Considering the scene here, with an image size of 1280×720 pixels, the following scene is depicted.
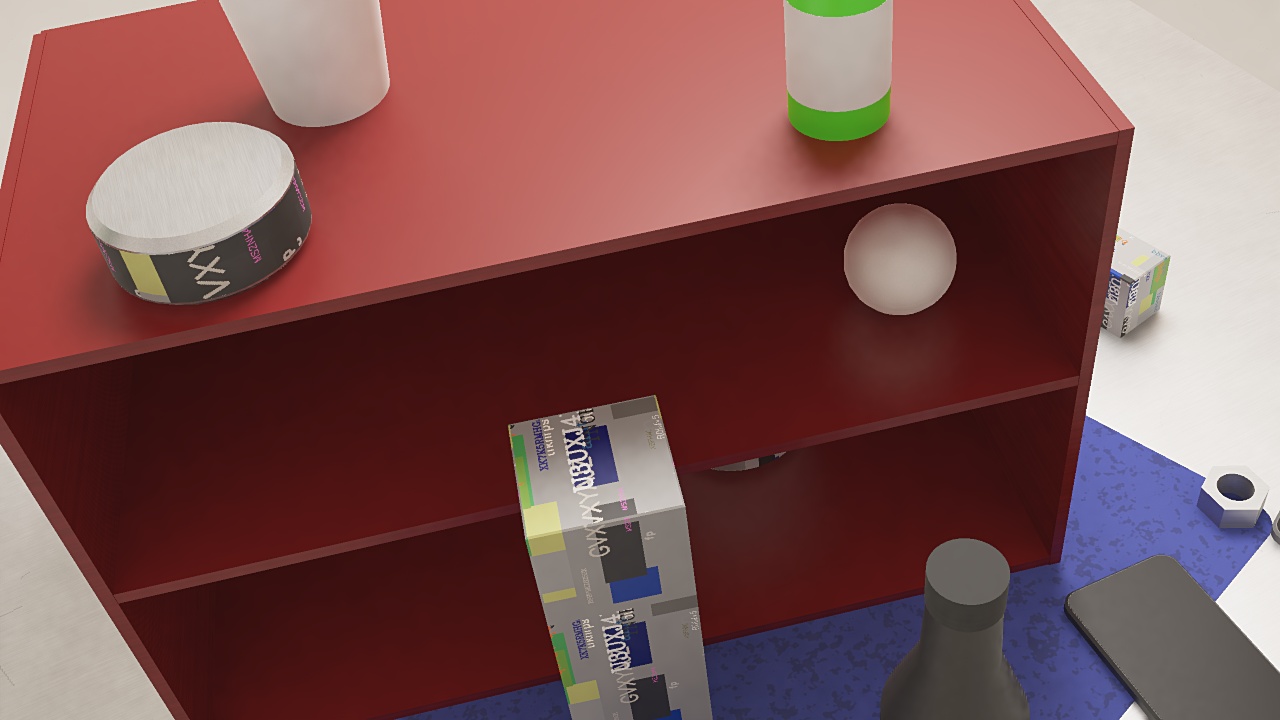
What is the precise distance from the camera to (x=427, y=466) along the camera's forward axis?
68.3 cm

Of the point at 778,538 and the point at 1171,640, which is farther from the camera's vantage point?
the point at 778,538

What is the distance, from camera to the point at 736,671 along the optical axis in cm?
75.7

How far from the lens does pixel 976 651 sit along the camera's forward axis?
1.704 feet

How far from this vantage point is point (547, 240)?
0.568m

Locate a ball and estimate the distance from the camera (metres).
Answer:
(900, 259), 0.684 metres

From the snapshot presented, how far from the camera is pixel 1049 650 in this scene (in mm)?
746

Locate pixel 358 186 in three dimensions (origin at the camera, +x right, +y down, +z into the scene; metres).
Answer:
(-0.123, -0.076, 0.608)

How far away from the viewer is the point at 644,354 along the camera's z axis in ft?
2.371

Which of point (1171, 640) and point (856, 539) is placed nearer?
point (1171, 640)

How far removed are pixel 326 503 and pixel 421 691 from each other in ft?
0.480

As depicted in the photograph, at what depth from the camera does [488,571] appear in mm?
815

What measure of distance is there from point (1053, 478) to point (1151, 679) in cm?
11.3

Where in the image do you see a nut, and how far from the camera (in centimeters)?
(1236, 485), 80.2 centimeters

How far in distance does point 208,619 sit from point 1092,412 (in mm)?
543

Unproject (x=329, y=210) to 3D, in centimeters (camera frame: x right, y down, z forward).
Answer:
(-13.3, -6.4, 59.8)

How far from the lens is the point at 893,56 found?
63.6 centimetres

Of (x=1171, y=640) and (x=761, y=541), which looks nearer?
(x=1171, y=640)

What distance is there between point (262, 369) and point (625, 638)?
0.841 feet
